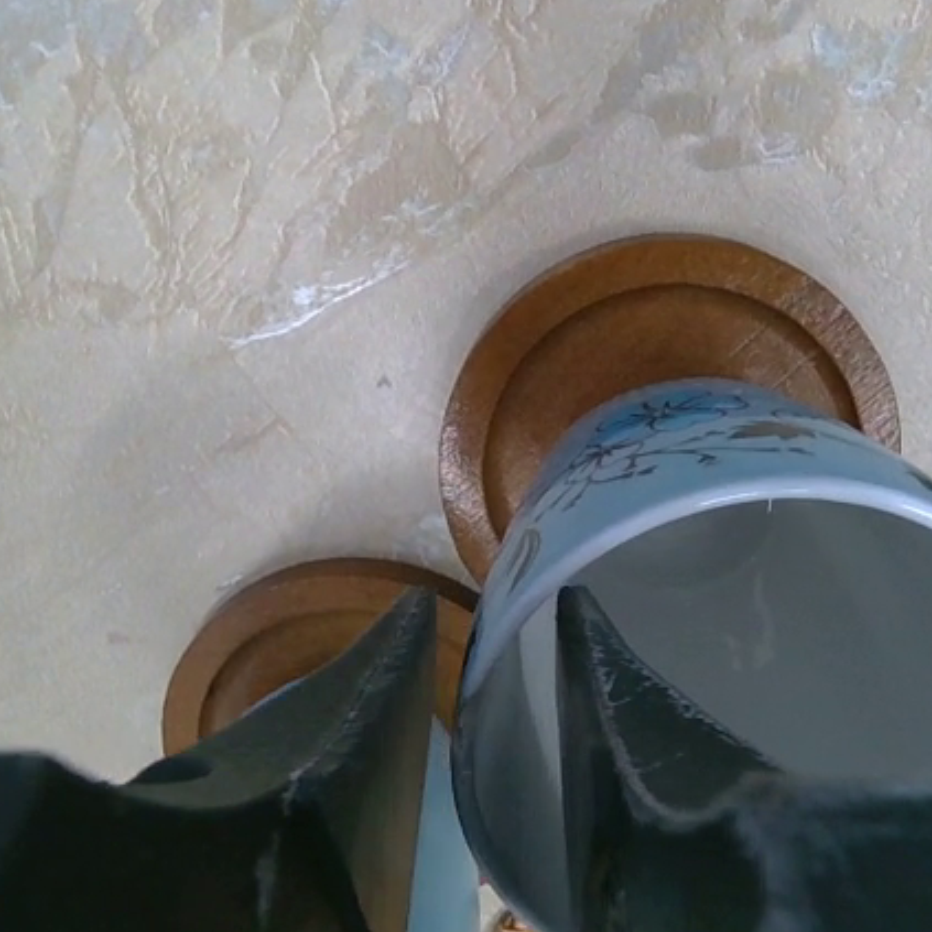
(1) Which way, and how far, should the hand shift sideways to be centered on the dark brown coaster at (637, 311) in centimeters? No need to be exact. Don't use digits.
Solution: right by three centimetres
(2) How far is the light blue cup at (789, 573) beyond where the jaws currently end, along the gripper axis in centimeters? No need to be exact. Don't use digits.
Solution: three centimetres
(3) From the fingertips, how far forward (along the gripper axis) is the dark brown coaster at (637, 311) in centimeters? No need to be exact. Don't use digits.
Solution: seven centimetres
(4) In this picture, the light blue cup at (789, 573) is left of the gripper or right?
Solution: right
